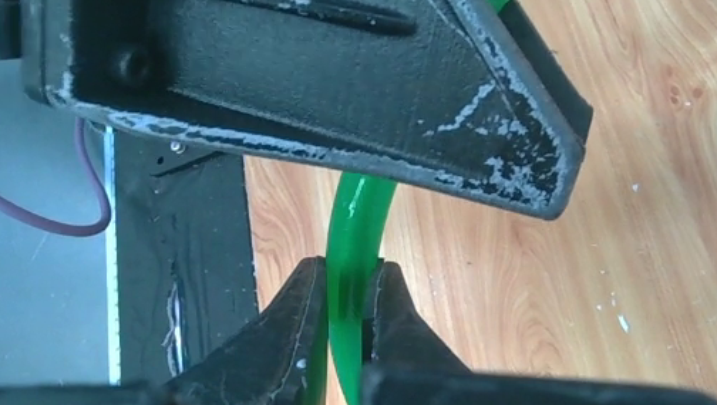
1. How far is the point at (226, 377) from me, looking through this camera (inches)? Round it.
Approximately 3 inches
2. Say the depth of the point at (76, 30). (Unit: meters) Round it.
Approximately 0.09 meters
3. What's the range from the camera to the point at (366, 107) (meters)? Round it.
Approximately 0.10 meters
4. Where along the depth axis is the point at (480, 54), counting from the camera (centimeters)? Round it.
Approximately 9 centimeters
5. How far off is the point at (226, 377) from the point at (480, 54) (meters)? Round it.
Approximately 0.06 meters
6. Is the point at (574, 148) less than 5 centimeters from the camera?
No
